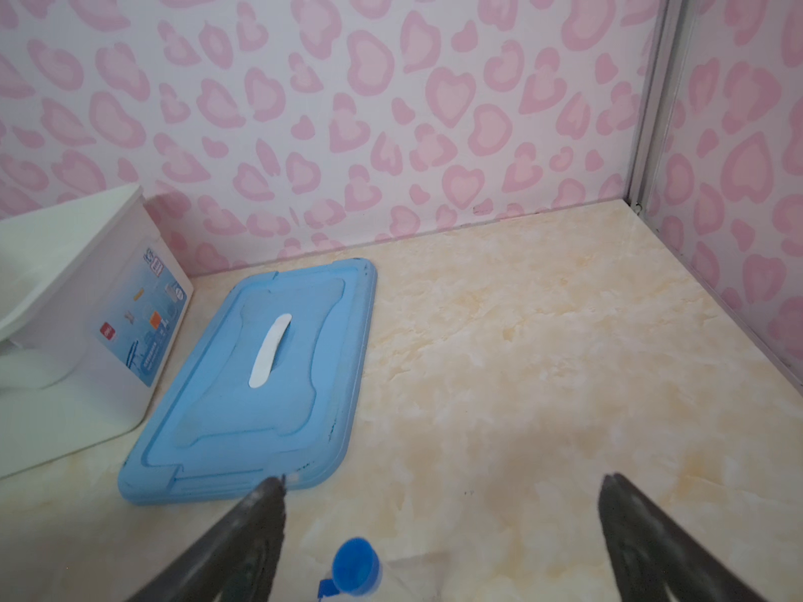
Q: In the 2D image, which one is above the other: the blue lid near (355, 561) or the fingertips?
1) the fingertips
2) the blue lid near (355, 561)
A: 1)
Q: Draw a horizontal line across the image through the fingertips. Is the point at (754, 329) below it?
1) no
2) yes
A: 1)
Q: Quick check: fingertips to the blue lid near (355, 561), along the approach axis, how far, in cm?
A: 1.2 cm
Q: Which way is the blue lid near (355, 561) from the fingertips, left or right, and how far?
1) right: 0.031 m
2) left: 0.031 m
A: 2)
